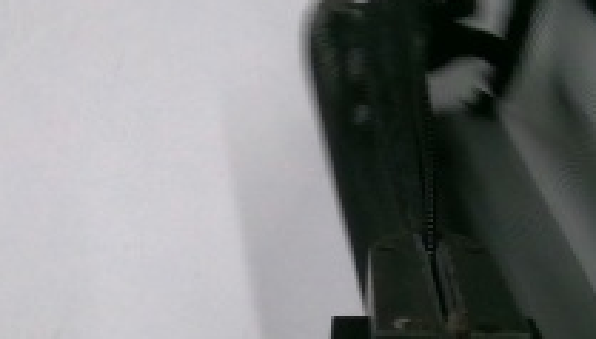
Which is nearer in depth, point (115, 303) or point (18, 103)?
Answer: point (115, 303)
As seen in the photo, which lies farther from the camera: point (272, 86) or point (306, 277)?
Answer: point (272, 86)
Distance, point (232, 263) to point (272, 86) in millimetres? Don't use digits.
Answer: sixty-seven millimetres
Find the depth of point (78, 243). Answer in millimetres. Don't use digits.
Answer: one hundred eighty-nine millimetres
